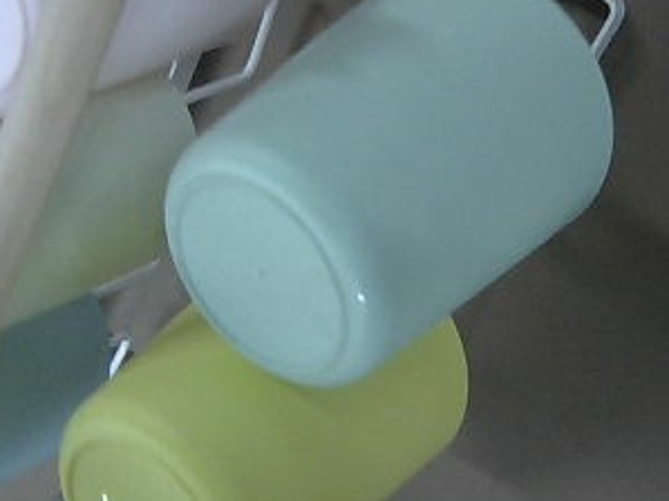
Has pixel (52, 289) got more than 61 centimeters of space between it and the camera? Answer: No
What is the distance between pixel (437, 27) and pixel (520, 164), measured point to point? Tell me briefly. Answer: About 3.4 centimeters apart.
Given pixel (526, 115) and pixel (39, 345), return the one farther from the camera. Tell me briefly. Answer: Pixel (39, 345) is farther.
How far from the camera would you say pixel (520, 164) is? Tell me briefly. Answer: Looks like 21.4 centimeters.
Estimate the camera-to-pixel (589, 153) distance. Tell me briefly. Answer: Maybe 23.1 centimeters.
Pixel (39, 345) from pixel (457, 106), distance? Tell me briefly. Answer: My estimate is 13.6 centimeters.
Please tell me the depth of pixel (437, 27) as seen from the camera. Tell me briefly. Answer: It's about 21.7 centimeters away.
